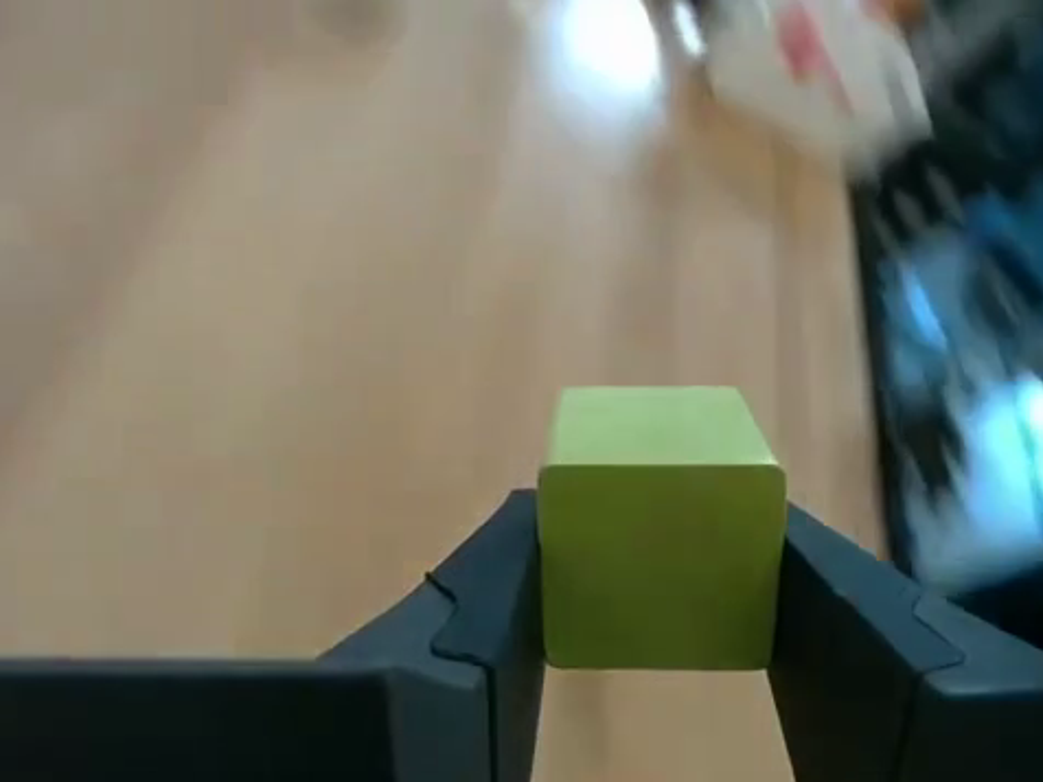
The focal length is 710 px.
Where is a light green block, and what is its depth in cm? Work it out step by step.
Location: (660, 522)
Opposite edges: (540, 527), (785, 527)
Span in pixels = 785 − 540 = 245 px
True span ≈ 3.0 cm
Depth = focal length × true span / span in pixels = 710 × 3.0 / 245 = 8.7 cm
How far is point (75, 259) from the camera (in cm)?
31.0
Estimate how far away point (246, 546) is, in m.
0.30
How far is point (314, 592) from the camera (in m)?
0.30
